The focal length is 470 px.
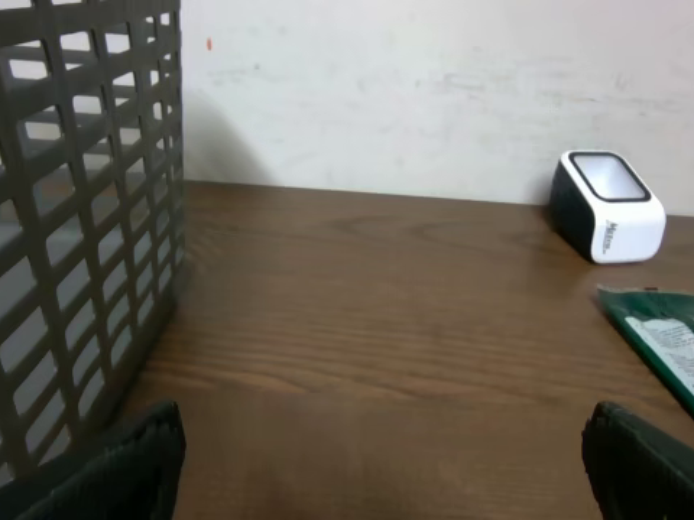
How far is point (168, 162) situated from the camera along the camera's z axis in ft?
1.038

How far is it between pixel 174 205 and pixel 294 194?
266 mm

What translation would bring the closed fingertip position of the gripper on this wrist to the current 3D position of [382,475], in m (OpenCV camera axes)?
(0.014, 0.089, 0.170)

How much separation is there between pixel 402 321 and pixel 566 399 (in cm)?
13.6

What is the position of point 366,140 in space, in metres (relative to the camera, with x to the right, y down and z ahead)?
(0.025, -0.148, 0.583)

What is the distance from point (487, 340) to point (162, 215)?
0.850 feet

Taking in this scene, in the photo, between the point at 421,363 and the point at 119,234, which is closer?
the point at 119,234

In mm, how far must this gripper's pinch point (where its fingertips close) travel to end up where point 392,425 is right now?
214

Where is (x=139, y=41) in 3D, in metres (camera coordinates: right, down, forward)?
(-0.108, -0.114, 0.252)

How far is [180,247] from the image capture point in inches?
14.49

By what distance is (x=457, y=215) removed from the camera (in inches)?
22.16

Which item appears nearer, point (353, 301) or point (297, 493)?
point (297, 493)

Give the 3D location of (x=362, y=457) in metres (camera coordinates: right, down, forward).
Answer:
(0.009, 0.116, 0.275)

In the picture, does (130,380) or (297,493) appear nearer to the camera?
(297,493)

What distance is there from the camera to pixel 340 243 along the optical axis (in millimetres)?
494

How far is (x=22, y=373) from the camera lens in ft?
0.595

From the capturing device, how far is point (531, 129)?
55.9 centimetres

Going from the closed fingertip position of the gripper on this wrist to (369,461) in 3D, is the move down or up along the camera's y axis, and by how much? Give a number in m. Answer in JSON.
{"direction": "down", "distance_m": 0.084}

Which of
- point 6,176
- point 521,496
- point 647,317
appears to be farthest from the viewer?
point 647,317

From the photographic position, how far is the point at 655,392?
32.5 centimetres

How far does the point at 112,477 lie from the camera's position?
7.6 centimetres

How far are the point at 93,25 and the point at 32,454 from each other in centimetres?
17.9

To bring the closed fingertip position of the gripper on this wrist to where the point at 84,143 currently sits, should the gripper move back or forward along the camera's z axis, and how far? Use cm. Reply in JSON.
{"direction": "forward", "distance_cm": 11.2}

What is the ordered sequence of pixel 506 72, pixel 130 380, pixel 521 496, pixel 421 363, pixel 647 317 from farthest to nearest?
pixel 506 72, pixel 647 317, pixel 421 363, pixel 130 380, pixel 521 496

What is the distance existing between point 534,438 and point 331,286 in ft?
0.688

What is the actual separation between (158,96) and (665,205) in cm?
62.2

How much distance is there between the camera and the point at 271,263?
455 millimetres
